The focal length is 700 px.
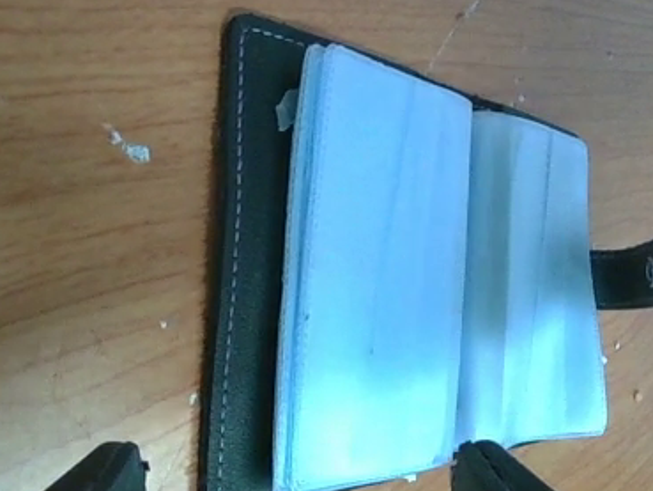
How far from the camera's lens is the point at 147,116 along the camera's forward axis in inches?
5.13

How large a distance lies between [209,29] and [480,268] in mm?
101

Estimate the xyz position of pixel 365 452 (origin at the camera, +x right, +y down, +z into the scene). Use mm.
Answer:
(9, 46, 157)

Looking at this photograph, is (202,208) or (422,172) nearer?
(202,208)

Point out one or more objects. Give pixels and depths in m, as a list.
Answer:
- holder (416, 275): 0.170 m

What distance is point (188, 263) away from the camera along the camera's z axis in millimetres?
137

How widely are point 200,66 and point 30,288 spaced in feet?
0.18

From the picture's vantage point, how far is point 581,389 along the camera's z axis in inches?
8.98

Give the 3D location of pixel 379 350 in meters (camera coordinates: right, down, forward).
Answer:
(0.012, 0.024, 0.160)

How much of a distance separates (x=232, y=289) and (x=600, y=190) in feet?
0.61

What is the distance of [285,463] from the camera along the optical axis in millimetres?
142

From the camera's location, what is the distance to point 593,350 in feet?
0.76

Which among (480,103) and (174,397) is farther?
(480,103)

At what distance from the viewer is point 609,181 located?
279 mm

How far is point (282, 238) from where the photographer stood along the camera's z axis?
0.15m

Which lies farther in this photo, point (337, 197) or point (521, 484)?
point (337, 197)

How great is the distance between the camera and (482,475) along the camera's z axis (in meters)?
0.09

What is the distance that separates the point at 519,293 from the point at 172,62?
12.6 cm
